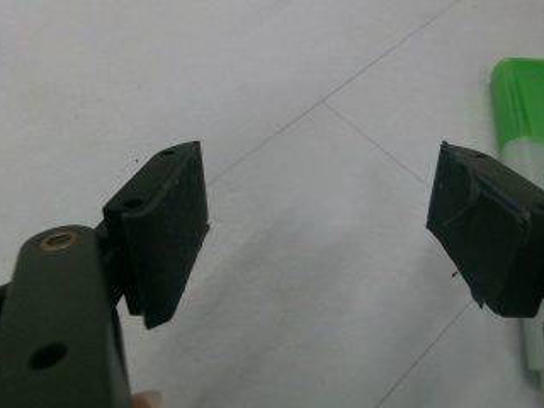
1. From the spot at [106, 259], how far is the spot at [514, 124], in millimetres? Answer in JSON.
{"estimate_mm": 137}
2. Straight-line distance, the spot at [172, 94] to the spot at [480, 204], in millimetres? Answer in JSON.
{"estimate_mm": 135}
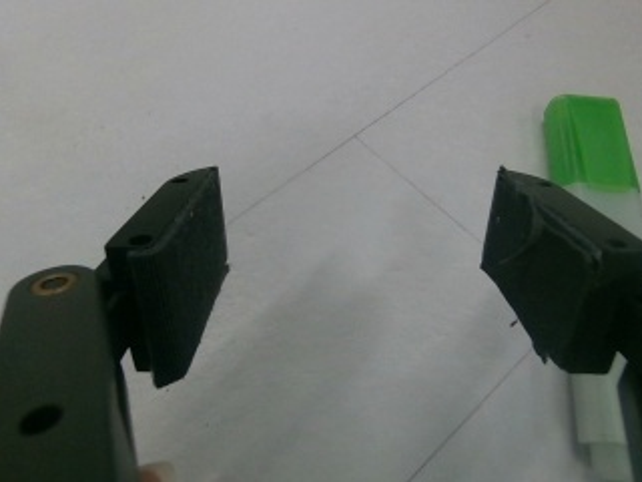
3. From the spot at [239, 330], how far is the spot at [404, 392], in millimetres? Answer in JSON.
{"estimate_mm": 51}
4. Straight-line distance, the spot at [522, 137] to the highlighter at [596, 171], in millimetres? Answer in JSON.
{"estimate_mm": 34}
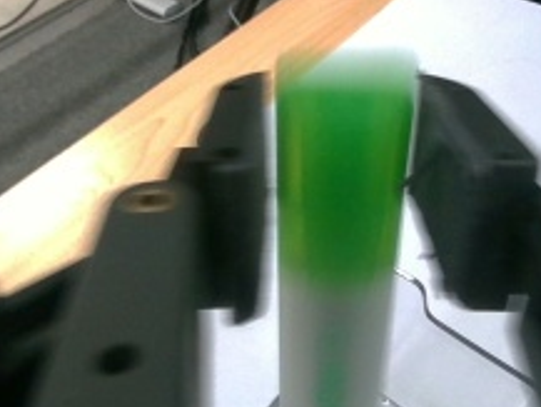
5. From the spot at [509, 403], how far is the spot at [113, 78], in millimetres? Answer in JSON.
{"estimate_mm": 1362}
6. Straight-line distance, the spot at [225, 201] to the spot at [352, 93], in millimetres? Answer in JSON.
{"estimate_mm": 27}
